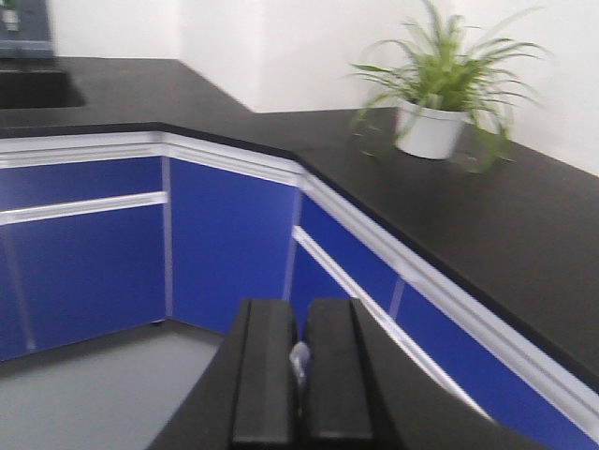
1. camera to the spot at pixel column 178, row 236 distance pls
(Unit: cm) Return JSON.
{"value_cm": 130}
2. How far into the scene is the spot at pixel column 402, row 53, counting from the camera? (Unit: cm) Return JSON.
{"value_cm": 149}
3. Say whether the spot at pixel column 98, row 339 is located less than 300cm from the camera that shot this. Return JSON.
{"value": true}
4. what depth is the spot at pixel column 322, row 26 at
(Unit: cm) Return JSON.
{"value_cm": 130}
5. Checking: how far is the spot at pixel column 430, row 223 from the spot at pixel column 322, row 26? (Unit: cm) Return JSON.
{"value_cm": 72}
6. Estimate the distance between the camera and the spot at pixel column 540, row 279. (Unit: cm) Return JSON.
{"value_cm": 72}
